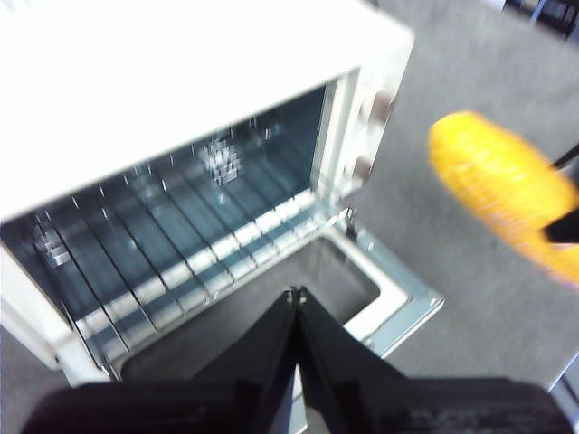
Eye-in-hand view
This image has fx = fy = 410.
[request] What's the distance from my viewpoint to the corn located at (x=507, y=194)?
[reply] The distance from the camera to the corn located at (x=507, y=194) is 8.7 inches.
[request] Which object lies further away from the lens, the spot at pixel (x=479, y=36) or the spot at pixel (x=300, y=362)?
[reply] Of the spot at pixel (x=479, y=36) and the spot at pixel (x=300, y=362), the more remote from the camera is the spot at pixel (x=479, y=36).
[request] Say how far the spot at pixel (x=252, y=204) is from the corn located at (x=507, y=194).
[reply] The direct distance between the spot at pixel (x=252, y=204) and the corn located at (x=507, y=194) works out to 11.4 inches.
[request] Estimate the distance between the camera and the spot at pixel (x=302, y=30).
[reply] The estimated depth of the spot at pixel (x=302, y=30) from the camera is 13.3 inches.
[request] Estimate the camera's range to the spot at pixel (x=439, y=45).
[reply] The spot at pixel (x=439, y=45) has a depth from the camera of 29.3 inches.
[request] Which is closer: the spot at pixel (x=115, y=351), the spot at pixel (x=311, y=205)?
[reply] The nearer to the camera, of the spot at pixel (x=115, y=351) and the spot at pixel (x=311, y=205), is the spot at pixel (x=115, y=351).
